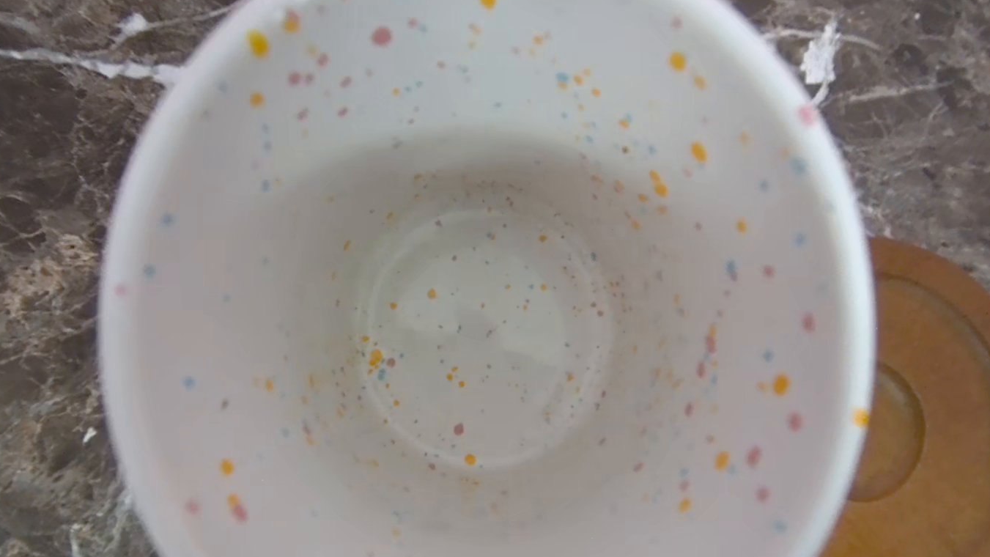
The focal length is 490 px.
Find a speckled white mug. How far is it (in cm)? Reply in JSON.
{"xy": [486, 317], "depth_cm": 14.2}
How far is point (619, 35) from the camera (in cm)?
6.5
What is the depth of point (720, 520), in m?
0.066
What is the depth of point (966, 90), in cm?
16.7
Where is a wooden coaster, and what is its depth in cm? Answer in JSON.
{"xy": [950, 476], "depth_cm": 15.0}
